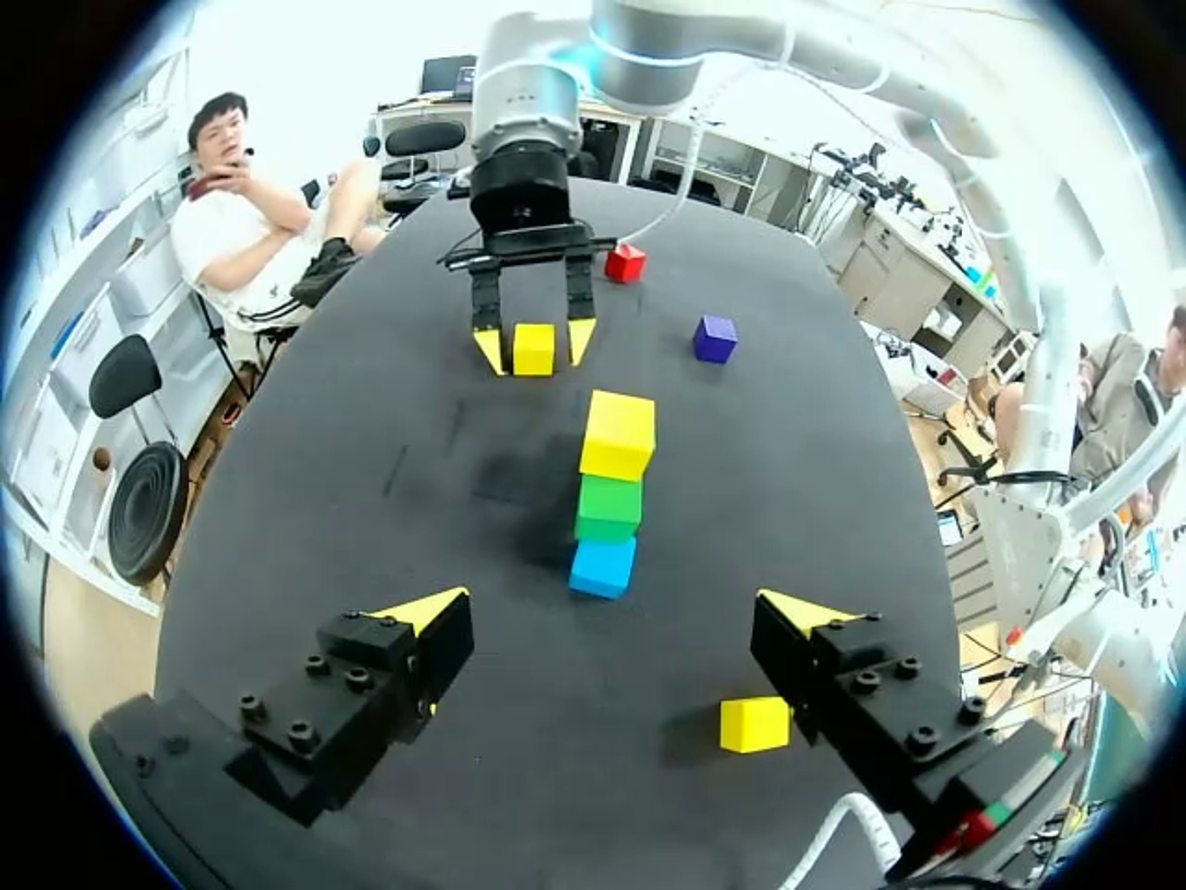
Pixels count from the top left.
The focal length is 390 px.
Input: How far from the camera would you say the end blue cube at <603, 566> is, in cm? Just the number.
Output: 20.0
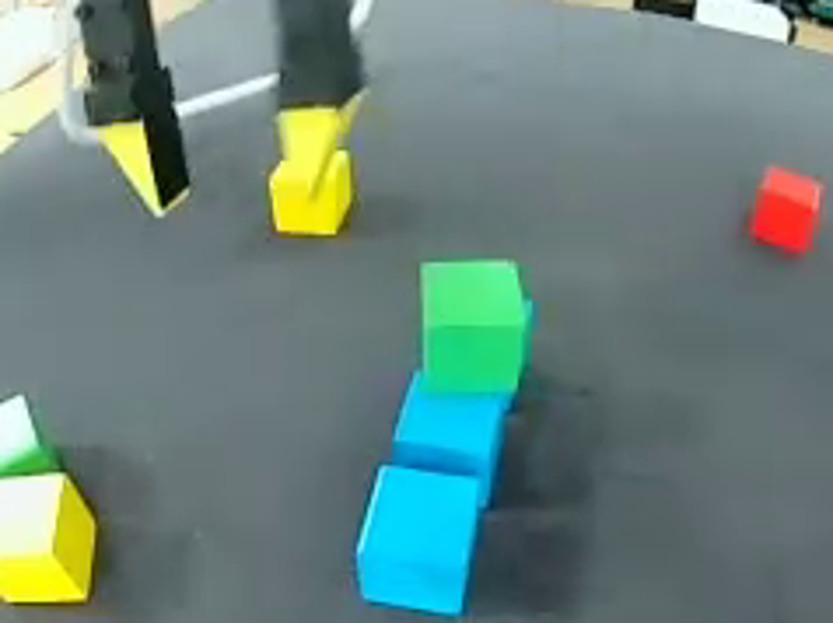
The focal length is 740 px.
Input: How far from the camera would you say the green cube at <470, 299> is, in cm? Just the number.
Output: 21.9
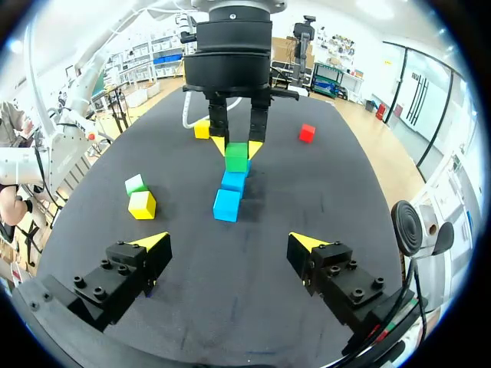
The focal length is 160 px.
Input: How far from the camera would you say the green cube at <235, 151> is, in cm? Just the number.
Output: 22.0
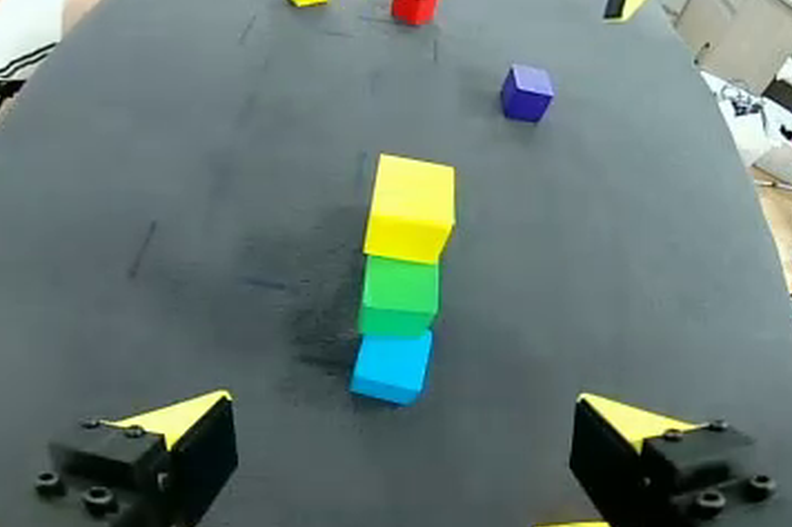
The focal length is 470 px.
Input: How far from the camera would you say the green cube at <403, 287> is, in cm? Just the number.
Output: 19.0
